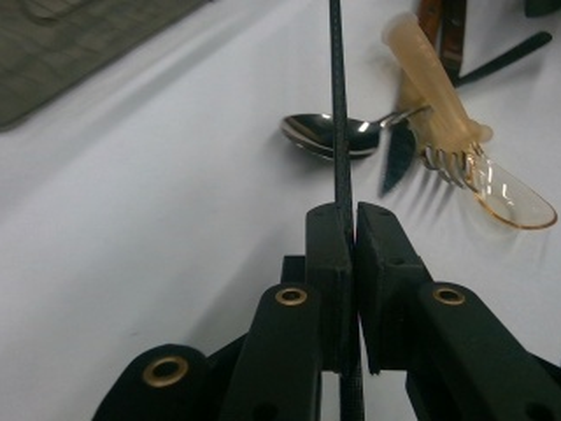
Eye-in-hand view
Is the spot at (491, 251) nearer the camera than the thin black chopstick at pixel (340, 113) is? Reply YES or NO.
NO
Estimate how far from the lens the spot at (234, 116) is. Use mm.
180 millimetres or so.
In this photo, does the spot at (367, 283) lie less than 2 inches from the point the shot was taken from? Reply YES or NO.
NO
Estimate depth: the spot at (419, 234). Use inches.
Looks like 6.0 inches.
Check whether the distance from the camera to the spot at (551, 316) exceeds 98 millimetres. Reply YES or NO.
YES
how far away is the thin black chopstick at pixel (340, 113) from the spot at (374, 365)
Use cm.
They're about 7.7 centimetres apart.
